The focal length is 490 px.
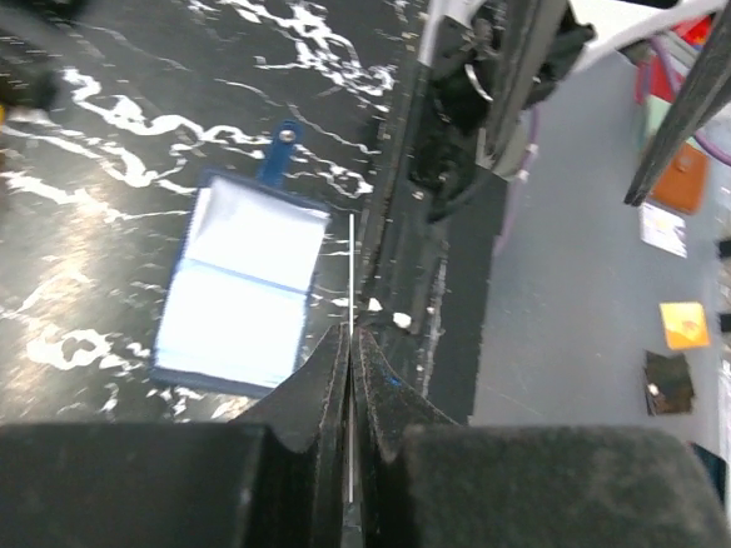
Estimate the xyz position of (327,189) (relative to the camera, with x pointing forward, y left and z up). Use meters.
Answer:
(0.414, 0.032, 0.071)

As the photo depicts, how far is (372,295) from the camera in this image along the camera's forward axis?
0.416 m

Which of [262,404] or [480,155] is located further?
[480,155]

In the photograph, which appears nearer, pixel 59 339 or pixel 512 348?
pixel 59 339

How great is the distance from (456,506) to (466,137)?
0.494 m

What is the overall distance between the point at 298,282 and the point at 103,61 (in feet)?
0.701

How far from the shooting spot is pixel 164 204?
0.350m

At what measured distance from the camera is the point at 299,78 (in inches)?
16.70

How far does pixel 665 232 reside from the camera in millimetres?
632

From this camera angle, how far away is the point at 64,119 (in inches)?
13.00

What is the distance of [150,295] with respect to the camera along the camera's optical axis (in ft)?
1.093

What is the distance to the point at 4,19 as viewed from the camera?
1.069 ft

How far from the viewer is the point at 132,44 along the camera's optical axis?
1.188ft

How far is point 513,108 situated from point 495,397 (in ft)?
1.107

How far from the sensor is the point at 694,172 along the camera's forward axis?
64.1cm

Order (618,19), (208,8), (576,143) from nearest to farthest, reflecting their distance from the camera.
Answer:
(618,19) → (208,8) → (576,143)

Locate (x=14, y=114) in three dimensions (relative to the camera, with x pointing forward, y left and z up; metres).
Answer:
(0.316, 0.231, 0.105)

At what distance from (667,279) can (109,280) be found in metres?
0.622

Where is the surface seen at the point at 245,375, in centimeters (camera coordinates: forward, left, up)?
(34.6, 8.5, -7.2)

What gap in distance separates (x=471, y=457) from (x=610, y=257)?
606 mm

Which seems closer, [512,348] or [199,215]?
[199,215]

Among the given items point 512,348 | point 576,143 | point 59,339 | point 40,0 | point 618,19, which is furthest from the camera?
point 576,143

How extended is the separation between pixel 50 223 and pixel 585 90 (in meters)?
0.597
